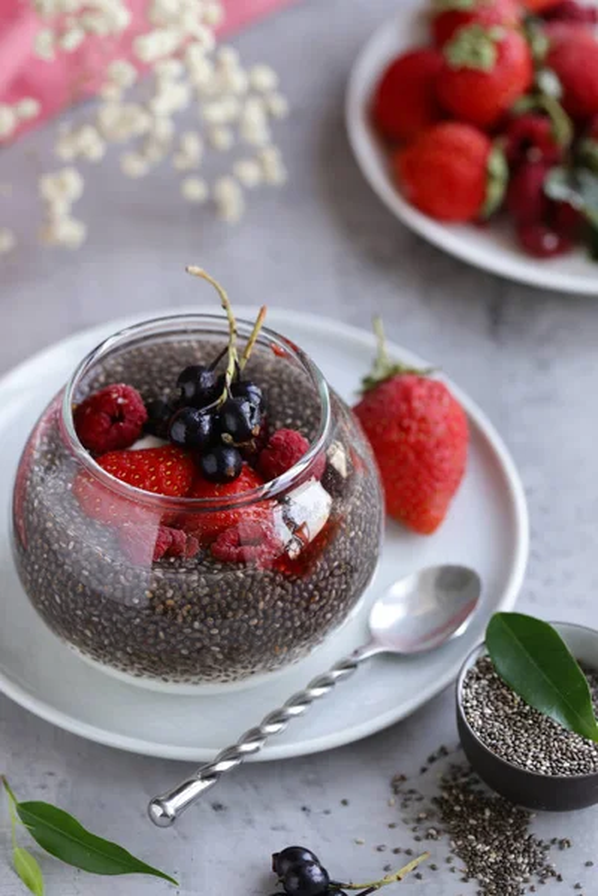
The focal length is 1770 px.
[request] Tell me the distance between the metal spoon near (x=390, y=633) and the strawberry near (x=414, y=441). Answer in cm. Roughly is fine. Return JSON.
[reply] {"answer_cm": 6}
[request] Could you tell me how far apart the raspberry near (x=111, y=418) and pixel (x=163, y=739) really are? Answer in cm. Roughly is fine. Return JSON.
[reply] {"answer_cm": 8}
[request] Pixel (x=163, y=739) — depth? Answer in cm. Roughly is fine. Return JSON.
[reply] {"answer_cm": 46}
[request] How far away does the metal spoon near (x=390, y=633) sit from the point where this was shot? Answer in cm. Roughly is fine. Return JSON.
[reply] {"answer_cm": 49}
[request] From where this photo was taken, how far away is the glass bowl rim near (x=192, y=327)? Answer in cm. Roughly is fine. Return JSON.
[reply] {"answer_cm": 49}
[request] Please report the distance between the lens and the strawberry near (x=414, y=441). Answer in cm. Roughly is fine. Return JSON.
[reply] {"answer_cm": 51}
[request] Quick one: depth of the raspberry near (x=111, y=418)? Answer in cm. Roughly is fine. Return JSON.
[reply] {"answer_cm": 46}
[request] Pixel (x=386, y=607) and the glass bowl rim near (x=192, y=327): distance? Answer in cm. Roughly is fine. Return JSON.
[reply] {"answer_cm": 9}
